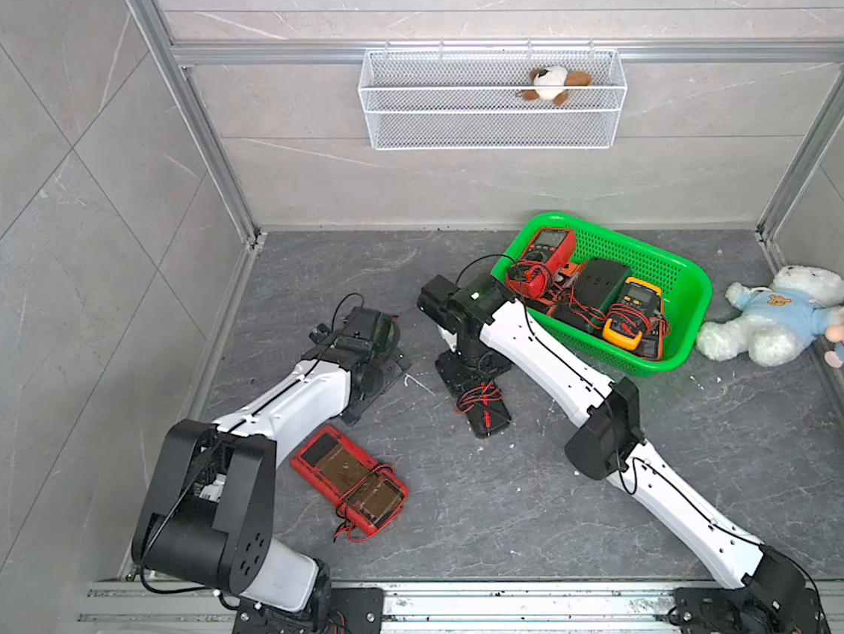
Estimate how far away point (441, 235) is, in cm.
121.8
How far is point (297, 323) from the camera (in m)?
1.07
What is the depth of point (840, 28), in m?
0.92
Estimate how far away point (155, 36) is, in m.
0.89
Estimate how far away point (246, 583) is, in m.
0.46
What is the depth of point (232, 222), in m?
1.21
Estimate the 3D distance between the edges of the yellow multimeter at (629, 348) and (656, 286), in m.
0.13
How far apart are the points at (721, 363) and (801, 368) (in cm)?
14.9
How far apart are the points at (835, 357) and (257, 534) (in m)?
0.94
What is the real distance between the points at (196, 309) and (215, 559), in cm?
71.4
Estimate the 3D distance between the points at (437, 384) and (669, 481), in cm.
43.3
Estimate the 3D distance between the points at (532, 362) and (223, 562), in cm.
40.0
